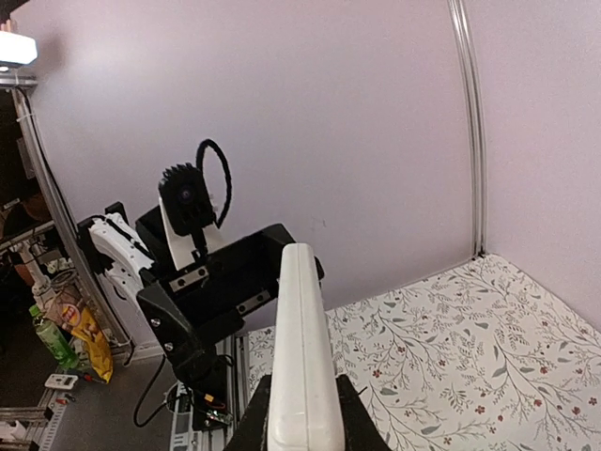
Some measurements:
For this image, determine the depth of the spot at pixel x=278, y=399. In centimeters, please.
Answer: 6.6cm
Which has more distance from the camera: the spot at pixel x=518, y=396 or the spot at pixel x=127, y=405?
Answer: the spot at pixel x=127, y=405
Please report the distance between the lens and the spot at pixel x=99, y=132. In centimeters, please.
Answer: 57.0cm
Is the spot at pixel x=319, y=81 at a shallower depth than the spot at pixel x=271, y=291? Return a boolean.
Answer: false
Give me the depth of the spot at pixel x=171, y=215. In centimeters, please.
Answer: 23.4cm
